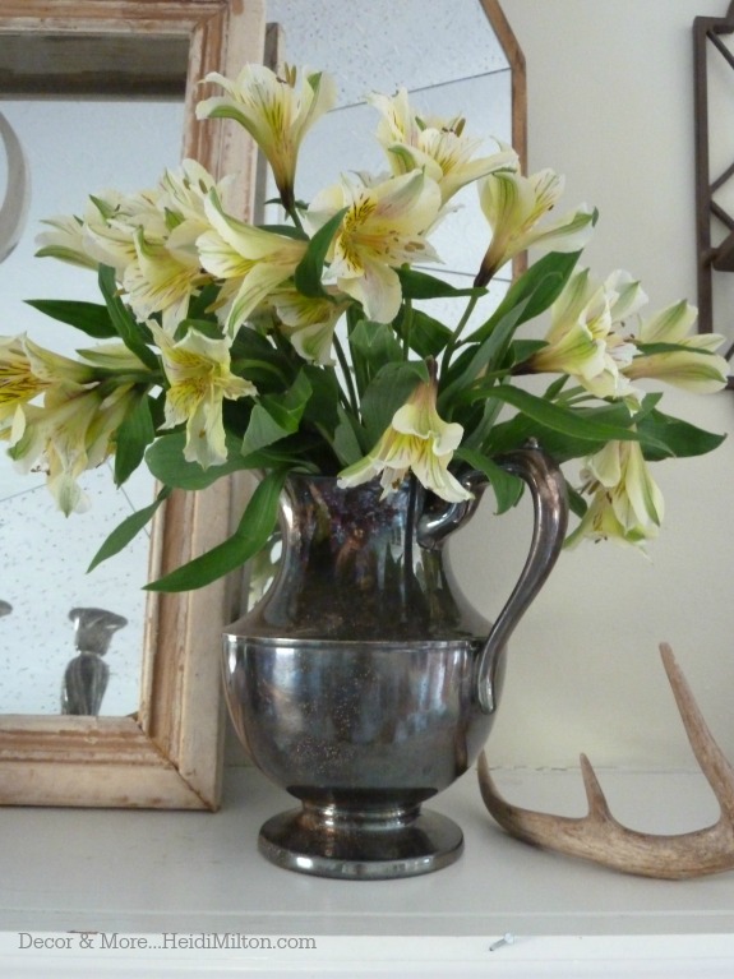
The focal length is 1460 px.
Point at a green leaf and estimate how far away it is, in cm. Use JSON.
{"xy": [562, 416], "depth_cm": 68.6}
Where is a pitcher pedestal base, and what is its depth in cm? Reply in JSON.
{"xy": [360, 845], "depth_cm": 72.5}
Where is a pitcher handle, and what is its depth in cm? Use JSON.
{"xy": [539, 545], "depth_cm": 70.6}
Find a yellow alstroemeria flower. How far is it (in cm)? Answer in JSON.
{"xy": [378, 236], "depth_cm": 66.1}
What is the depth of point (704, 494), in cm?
102.5
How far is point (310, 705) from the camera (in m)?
0.71
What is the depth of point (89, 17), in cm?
95.9
